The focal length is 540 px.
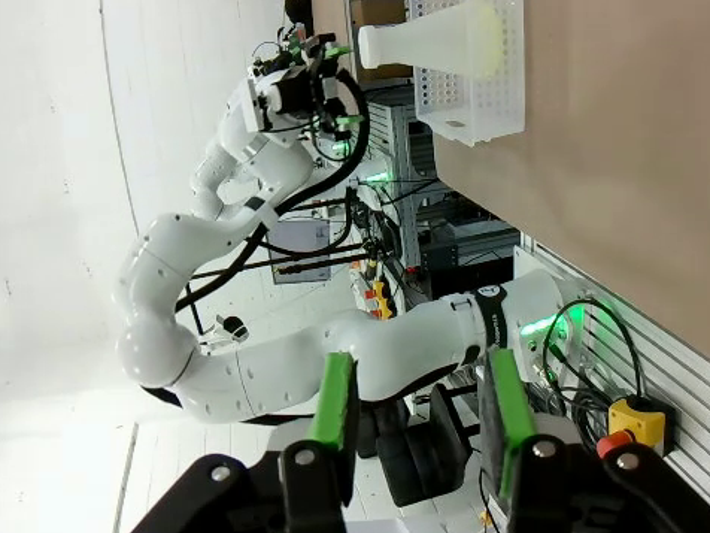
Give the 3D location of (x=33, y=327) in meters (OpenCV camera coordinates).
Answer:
(-2.792, 0.551, 4.098)

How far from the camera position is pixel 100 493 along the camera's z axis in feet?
10.080

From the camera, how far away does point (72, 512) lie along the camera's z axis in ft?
9.540

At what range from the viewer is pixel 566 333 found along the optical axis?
83.2cm

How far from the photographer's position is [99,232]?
3996 mm

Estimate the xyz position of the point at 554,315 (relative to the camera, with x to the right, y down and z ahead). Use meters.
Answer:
(0.323, 0.083, 0.837)

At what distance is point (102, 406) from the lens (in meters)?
3.861

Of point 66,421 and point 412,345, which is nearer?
point 412,345

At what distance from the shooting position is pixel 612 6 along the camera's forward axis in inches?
15.84

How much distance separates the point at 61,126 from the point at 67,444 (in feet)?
7.770

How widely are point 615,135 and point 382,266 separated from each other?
1.836 m

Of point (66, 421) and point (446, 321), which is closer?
point (446, 321)

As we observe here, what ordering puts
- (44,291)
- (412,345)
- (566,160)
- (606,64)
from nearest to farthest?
(606,64) → (566,160) → (412,345) → (44,291)

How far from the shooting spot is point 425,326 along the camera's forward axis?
824 millimetres

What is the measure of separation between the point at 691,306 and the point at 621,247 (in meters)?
0.104

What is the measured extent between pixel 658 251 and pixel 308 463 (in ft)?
1.386

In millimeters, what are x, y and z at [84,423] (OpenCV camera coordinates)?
(-2093, 1210, 3688)

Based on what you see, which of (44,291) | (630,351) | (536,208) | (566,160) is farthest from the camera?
(44,291)

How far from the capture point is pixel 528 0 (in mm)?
536

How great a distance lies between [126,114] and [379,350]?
3666 mm

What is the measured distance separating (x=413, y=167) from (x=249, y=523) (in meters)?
1.877

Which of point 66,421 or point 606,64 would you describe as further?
point 66,421

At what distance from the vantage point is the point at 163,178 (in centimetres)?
399.0
